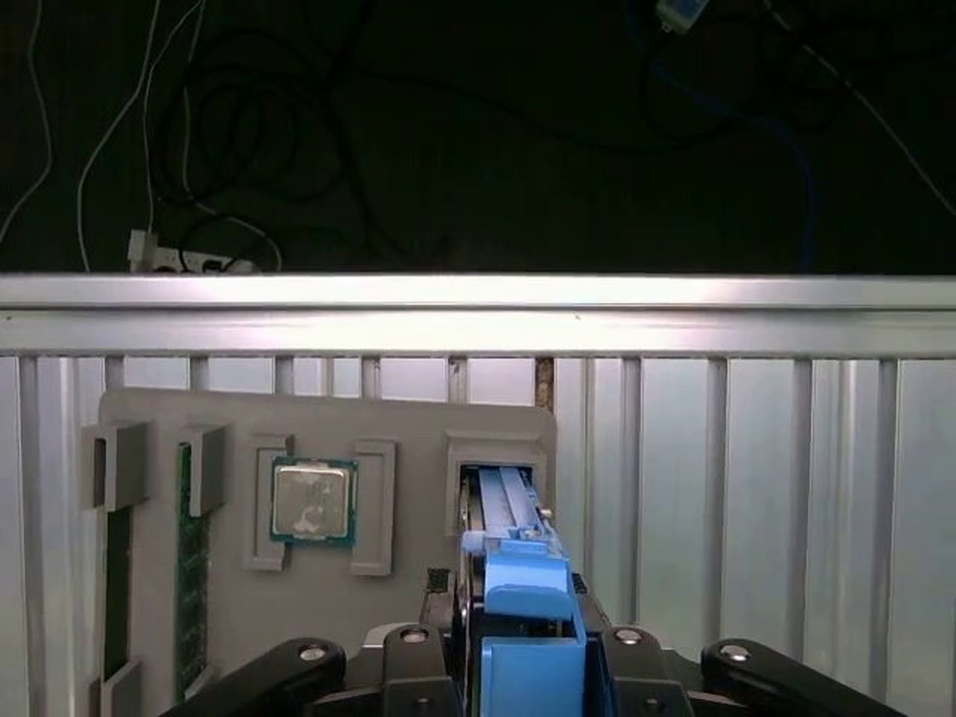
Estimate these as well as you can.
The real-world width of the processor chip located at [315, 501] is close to 3.7cm.
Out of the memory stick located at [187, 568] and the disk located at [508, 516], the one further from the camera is the memory stick.
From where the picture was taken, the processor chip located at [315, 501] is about 25.5cm away.
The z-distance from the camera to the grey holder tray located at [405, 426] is 26.8cm.
